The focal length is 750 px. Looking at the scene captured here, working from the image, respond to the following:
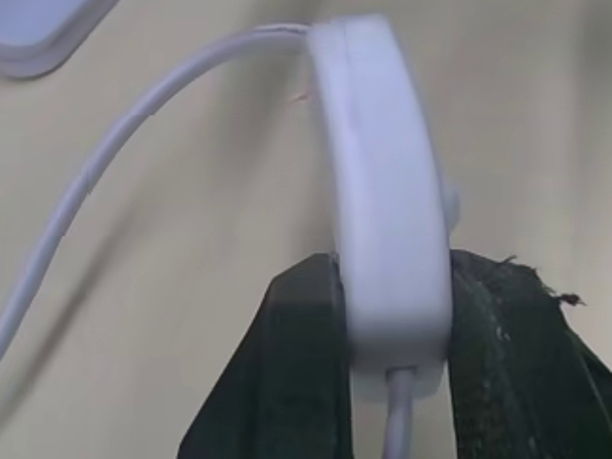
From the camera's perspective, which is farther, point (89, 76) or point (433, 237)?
point (89, 76)

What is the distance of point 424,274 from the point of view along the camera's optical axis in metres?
0.09

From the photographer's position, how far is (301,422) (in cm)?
6.7

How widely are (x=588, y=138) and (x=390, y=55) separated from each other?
0.09 m

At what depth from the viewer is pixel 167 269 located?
0.564ft

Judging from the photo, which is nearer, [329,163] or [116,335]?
[329,163]

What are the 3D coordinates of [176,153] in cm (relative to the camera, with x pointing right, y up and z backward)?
(-3.3, 1.9, -19.1)

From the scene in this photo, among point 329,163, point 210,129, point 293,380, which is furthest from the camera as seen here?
point 210,129

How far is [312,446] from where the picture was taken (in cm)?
6.5

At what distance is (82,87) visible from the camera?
0.691 ft

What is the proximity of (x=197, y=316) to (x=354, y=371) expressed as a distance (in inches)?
3.21

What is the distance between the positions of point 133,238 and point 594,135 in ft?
0.37

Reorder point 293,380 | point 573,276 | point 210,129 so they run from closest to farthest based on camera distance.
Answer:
point 293,380 → point 573,276 → point 210,129

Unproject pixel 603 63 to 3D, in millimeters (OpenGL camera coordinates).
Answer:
(77, 43, -188)

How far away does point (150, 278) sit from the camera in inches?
6.74

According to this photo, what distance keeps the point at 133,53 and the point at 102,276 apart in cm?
7.5

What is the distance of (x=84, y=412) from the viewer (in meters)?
0.16

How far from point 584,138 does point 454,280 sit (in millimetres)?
106

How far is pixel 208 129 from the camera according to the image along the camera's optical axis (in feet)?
0.64

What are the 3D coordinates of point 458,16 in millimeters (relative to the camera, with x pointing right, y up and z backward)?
(42, 60, -204)

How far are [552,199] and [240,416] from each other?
118 millimetres

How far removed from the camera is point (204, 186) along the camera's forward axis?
0.18m
